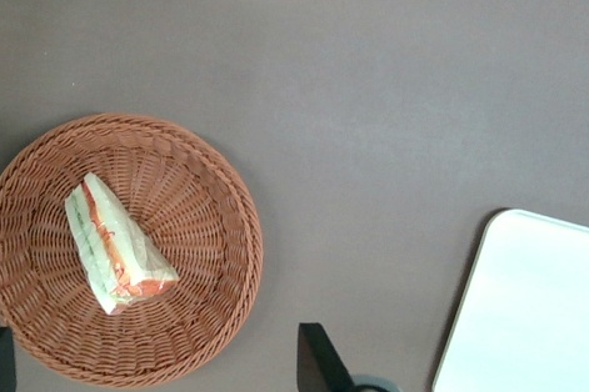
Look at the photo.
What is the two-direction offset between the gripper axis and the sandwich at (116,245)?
Move the gripper 8.6 cm left and 6.8 cm down.
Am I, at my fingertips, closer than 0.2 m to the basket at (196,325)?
no
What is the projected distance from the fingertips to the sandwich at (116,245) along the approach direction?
28.2 cm ahead.
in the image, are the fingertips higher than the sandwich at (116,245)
No.
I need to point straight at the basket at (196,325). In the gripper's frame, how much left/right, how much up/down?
The alignment correction needed for the basket at (196,325) in the tool frame is 1.6 cm left and 18.7 cm down.
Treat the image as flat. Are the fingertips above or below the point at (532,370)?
In the image, the fingertips are above the point at (532,370).
